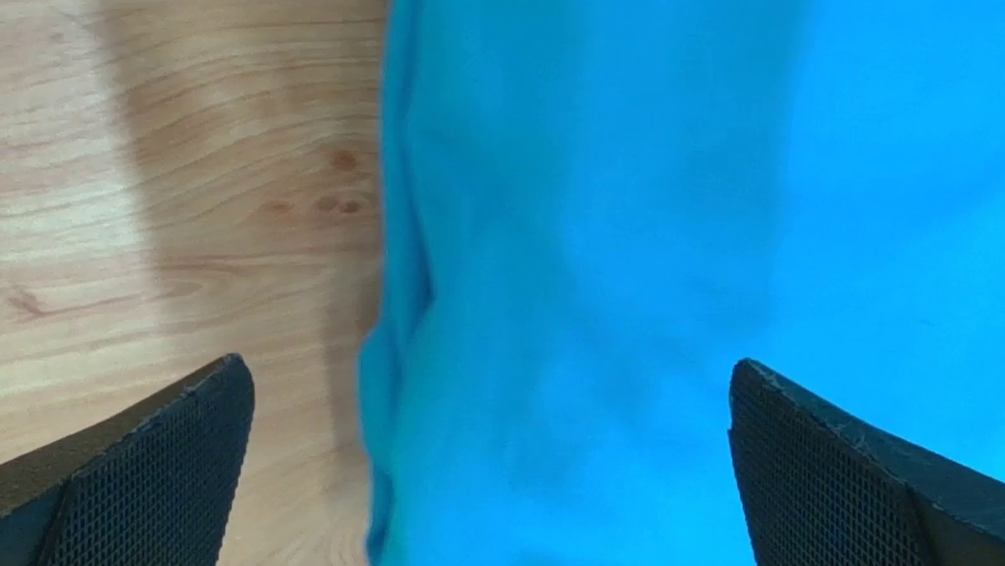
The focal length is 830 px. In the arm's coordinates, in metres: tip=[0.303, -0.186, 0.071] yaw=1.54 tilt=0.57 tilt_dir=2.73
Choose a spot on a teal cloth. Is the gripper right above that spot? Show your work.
Teal cloth: at (836, 81)
Going straight down, the gripper lands at: (450, 300)
Error right in the picture ≈ 0.089 m
Error up in the picture ≈ 0.046 m
Picture right, in the arm's axes = (cos(yaw), sin(yaw)) = (cos(1.54), sin(1.54)) = (0.031, 1.000)
Picture up, in the arm's axes = (-sin(yaw), cos(yaw)) = (-1.000, 0.031)
Move = error right × picture right + error up × picture up = 0.089 × (0.031, 1.000) + 0.046 × (-1.000, 0.031) = (-0.043, 0.090) m
Goal = tip + move = (0.303, -0.186) + (-0.043, 0.090) = (0.260, -0.096) m
Length of the move = √((-0.043)² + 0.090²) = 0.100 m
Lined up (within 0.02 m)? 0.100 ≥ 0.02, so no
